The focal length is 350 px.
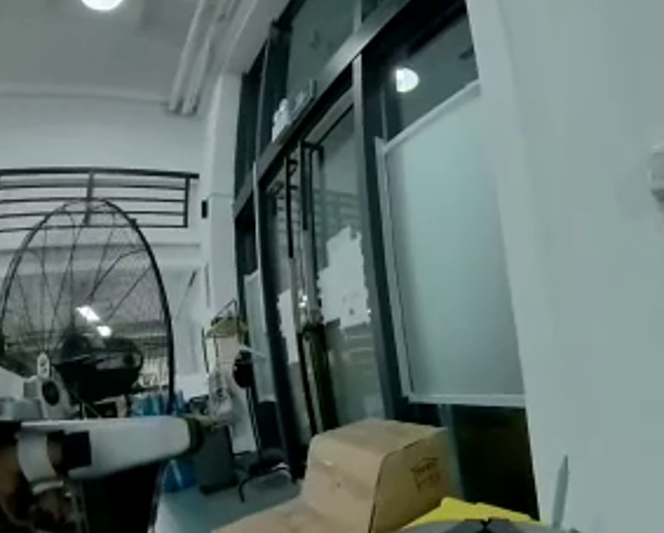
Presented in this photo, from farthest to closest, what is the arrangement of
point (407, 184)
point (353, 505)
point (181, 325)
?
point (181, 325)
point (407, 184)
point (353, 505)

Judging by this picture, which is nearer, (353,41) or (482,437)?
(482,437)

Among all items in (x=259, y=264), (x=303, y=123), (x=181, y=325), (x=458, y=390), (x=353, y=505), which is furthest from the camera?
(x=181, y=325)

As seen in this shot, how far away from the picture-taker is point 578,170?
22.38 inches

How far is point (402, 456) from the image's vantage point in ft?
3.02

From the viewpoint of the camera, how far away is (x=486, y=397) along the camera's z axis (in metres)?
1.10

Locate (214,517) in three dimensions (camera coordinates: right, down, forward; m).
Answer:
(-0.959, 1.633, 2.246)

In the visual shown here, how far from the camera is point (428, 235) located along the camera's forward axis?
4.714ft

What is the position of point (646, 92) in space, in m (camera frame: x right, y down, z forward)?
(0.499, -0.352, 0.455)

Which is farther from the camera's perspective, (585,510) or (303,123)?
(303,123)

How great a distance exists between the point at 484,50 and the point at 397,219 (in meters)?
0.90

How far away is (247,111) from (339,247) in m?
2.91

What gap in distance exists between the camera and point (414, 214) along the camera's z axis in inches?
60.01

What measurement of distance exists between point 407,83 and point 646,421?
5.832ft

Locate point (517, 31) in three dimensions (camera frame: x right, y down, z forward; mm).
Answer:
(368, -579, 724)

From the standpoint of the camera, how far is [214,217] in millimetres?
3929

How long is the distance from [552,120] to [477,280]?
665mm

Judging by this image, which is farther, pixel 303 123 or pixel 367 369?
pixel 303 123

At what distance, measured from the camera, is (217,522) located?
7.091 feet

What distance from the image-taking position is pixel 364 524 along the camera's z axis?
83.0cm

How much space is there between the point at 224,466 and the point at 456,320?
8.375ft

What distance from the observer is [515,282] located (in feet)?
2.18

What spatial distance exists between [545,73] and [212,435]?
3231 mm
